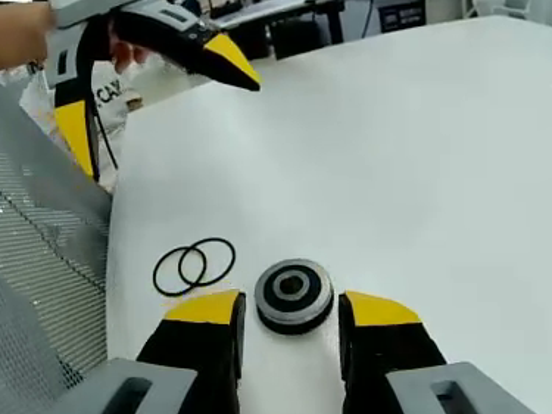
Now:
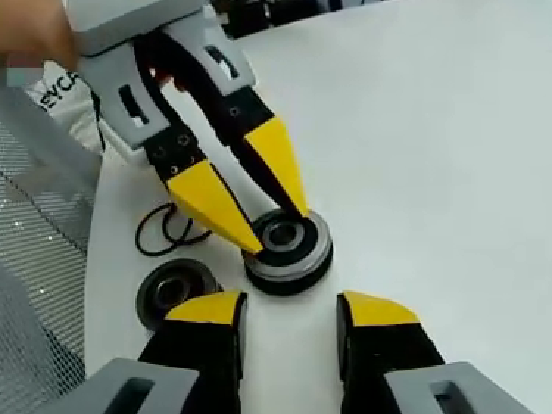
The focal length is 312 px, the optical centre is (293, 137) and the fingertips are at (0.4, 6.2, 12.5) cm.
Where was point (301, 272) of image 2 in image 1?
[305, 317]
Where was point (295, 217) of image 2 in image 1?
[301, 268]
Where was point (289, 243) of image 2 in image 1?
[296, 293]
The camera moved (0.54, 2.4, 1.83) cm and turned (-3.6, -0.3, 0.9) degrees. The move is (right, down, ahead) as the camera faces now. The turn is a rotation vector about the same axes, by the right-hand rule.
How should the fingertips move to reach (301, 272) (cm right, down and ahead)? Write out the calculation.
In image 1: (305, 317)
Lens distortion: too large to triangulate
Estimated depth ≈ 12.2 cm
Right of the camera ≈ 0.3 cm
Down from the camera ≈ 5.6 cm
Offset = (right, down, depth) − fingertips = (0.3, 5.6, 12.2) − (0.4, 6.2, 12.5) = (-0.1, -0.6, -0.3) cm
Would the fingertips close on that exact spot? yes
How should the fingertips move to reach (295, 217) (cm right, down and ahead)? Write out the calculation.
In image 1: (301, 268)
Lens distortion: too large to triangulate
Estimated depth ≈ 14.2 cm
Right of the camera = (x − centre x) × depth / focal length = (295 − 293) × 14.2 / 312 = 0.1 cm
Down from the camera = (y − centre y) × depth / focal length = (217 − 137) × 14.2 / 312 = 3.6 cm
Offset = (right, down, depth) − fingertips = (0.1, 3.6, 14.2) − (0.4, 6.2, 12.5) = (-0.3, -2.6, 1.7) cm
Would the fingertips close on that exact spot? no
